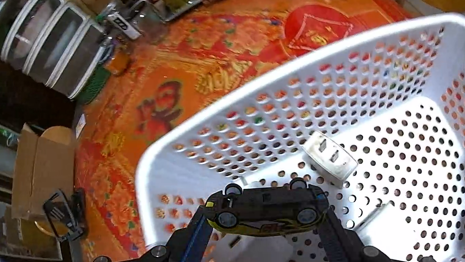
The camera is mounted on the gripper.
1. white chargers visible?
yes
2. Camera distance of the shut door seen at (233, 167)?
This photo doesn't show any shut door.
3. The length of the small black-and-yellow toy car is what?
2.5 inches
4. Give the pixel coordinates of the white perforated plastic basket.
(339, 52)
